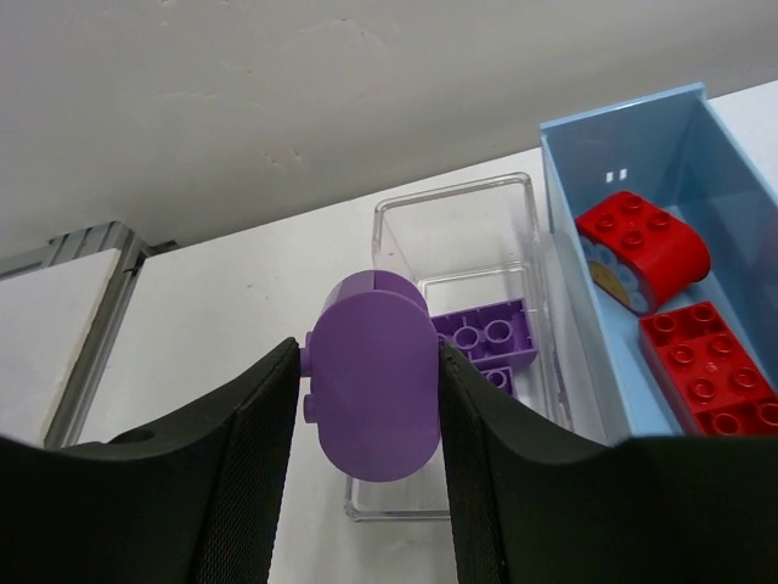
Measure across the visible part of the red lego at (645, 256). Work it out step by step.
True span ≈ 5.6 cm
Opposite edges: (607, 200), (672, 295)
Span in pixels = sqrt((672 - 607)^2 + (295 - 200)^2) = 115 px
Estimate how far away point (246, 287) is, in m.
0.351
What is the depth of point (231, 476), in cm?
8.2
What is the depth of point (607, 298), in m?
0.246
